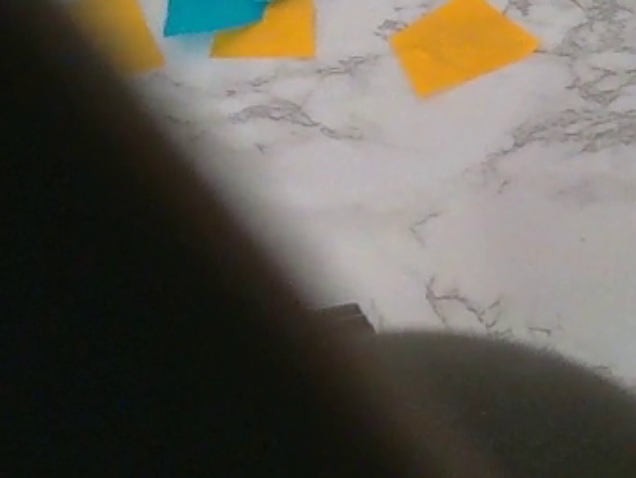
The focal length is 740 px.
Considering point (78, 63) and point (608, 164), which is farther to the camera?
point (78, 63)

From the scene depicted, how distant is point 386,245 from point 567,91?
0.11 meters

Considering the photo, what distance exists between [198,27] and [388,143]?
120 mm

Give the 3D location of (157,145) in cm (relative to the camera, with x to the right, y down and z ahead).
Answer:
(-7.4, -4.4, 35.4)

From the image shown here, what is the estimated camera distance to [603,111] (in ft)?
1.03

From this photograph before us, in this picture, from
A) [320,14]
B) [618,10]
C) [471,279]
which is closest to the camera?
[471,279]

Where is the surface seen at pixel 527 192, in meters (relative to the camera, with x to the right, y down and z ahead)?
(0.089, -0.019, 0.306)

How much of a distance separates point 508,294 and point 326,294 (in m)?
0.07

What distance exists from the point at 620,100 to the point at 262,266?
17.2 cm

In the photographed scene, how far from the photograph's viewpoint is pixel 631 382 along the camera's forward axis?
0.883ft

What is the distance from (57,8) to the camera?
40.5 cm

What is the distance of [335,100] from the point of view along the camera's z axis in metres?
0.34

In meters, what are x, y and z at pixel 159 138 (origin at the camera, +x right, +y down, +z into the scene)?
(-0.074, -0.048, 0.356)

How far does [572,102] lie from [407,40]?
0.09 m

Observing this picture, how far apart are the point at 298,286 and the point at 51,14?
21.4 cm

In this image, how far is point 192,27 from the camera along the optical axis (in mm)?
374

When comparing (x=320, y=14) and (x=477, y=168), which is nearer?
(x=477, y=168)

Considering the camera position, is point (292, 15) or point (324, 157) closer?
point (324, 157)

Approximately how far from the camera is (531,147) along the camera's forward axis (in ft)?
1.03

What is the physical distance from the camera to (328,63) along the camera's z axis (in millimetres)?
354

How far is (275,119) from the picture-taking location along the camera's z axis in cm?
34.8

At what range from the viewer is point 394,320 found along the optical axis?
0.30 metres

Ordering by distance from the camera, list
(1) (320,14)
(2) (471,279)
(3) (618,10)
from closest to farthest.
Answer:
1. (2) (471,279)
2. (3) (618,10)
3. (1) (320,14)
